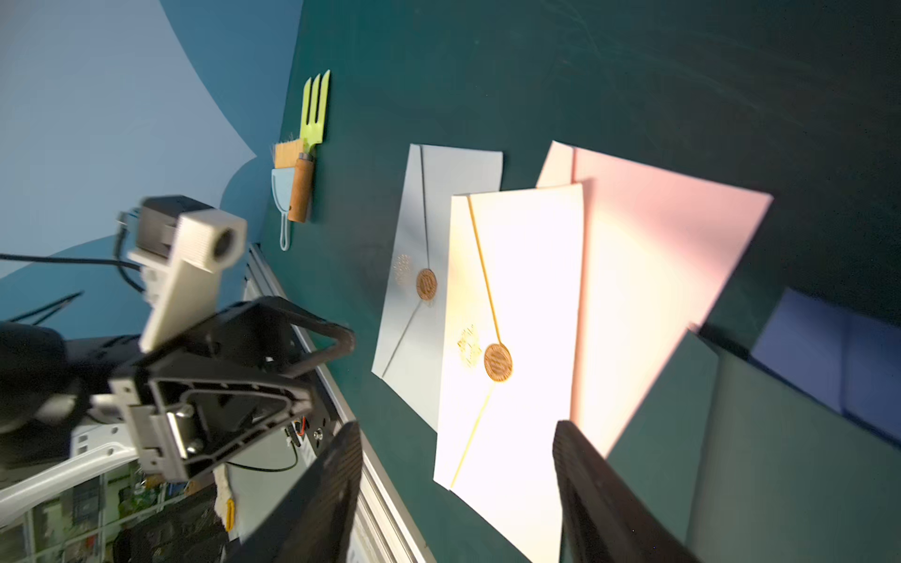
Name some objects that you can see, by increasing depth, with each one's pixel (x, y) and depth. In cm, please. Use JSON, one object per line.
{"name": "dark green envelope", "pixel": [738, 463], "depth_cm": 14.0}
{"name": "pink envelope", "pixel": [660, 247], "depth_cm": 16.2}
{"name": "white envelope", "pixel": [514, 276], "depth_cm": 22.0}
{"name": "white envelope", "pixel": [408, 355], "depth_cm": 29.7}
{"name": "yellow-green hand fork", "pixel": [315, 96], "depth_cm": 43.3}

